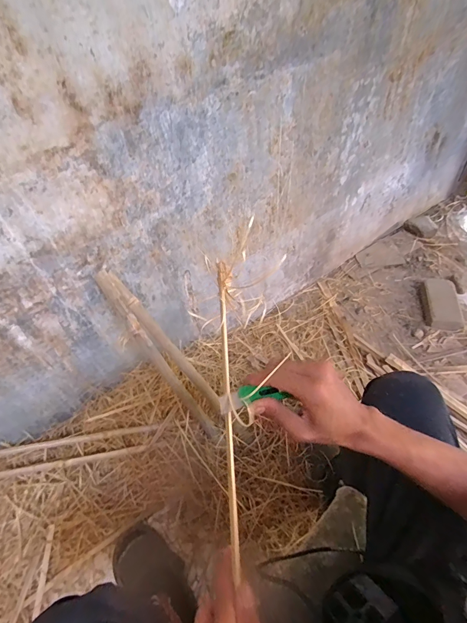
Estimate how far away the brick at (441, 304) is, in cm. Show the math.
Endpoints: (442, 278), (442, 330)
True size ≈ 18.8 cm
Size in pixels = 330 - 278 = 52 px
Focal length ≈ 340 px
Depth = focal length * true size / size in pixels = 340 * 18.8 / 52 = 122.9 cm
